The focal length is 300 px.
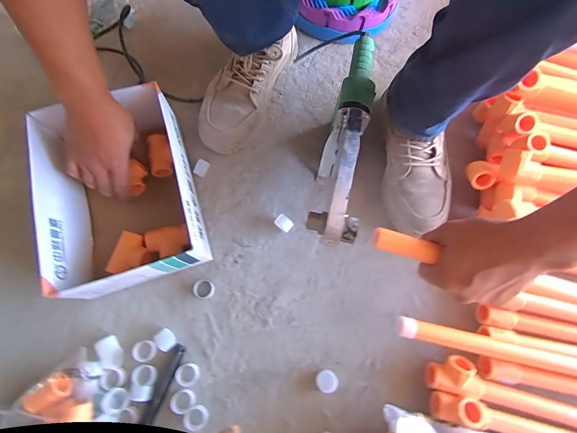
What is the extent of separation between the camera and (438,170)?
48.7 cm

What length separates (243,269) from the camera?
1.615 ft

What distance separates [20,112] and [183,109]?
0.315 meters

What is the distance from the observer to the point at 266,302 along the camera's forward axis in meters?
0.476

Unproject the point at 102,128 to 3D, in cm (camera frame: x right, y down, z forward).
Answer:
(-24.9, -11.8, 40.7)

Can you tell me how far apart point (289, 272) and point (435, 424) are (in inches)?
11.26

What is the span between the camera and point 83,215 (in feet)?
1.587

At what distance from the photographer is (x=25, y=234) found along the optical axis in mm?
512

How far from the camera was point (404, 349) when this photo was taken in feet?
1.521

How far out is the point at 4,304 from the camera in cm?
46.6

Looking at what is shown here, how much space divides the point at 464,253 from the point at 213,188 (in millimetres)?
393

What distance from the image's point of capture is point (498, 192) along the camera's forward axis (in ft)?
1.580

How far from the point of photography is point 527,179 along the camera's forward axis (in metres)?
0.455

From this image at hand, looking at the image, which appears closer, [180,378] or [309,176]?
[180,378]

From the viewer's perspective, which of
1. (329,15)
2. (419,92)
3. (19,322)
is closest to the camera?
(419,92)

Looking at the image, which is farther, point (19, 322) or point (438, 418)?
point (19, 322)

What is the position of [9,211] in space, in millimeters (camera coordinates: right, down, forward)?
(-475, -9, 516)

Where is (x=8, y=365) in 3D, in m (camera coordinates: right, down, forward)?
(-0.399, 0.212, 0.431)

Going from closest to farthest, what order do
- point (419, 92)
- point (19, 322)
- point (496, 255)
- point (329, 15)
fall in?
point (496, 255) < point (419, 92) < point (19, 322) < point (329, 15)

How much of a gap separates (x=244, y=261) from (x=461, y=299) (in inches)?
12.15

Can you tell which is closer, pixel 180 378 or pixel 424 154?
pixel 180 378

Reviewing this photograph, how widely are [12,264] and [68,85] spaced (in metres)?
0.324

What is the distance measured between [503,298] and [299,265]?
274 mm
